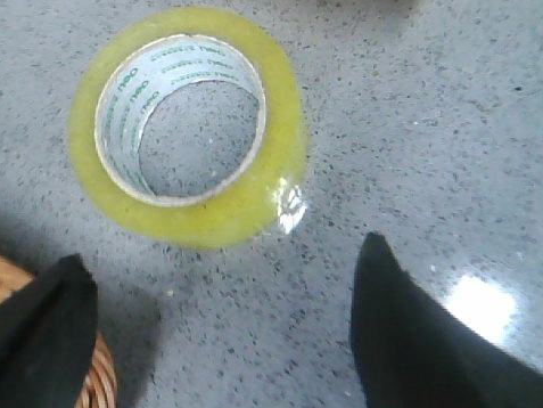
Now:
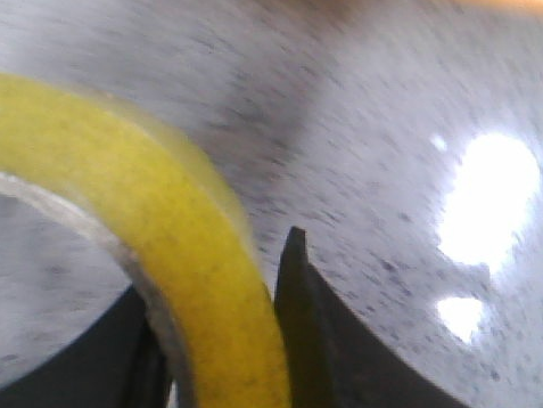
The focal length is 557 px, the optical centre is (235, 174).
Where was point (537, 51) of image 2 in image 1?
[381, 29]
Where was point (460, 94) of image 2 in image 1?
[333, 50]
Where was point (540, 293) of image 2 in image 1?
[366, 173]
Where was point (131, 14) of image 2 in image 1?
out of view
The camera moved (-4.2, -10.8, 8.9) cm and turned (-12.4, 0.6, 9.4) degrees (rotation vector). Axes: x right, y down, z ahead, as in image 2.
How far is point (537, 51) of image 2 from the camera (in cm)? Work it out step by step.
In image 1: (381, 29)
Lens distortion: small
With the camera's turn undone = (381, 29) rotated by (12.4, -0.6, -9.4) degrees = (349, -133)
Disparity in x = 349 - 537 = -188 px
Pixels from centre = 349 - 235 = 114 px
Depth = (focal length · move right - pixels from centre · move ahead) / disparity = (557 · (-4.2) - 114 · 8.9) / (-188) = (-2339.4 - 1014.6) / (-188) = -3354 / (-188) = 17.8 cm
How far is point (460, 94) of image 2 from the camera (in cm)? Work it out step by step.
In image 1: (333, 50)
Lens distortion: small
With the camera's turn undone = (333, 50) rotated by (12.4, -0.6, -9.4) degrees = (301, -100)
Disparity in y = -100 - 94 = -194 px
Pixels from centre = -100 - 174 = -274 px
Depth = (focal length · move down - pixels from centre · move ahead) / disparity = (557 · (-10.8) - (-274) · 8.9) / (-194) = (-6015.6 - (-2438.6)) / (-194) = -3577 / (-194) = 18.4 cm
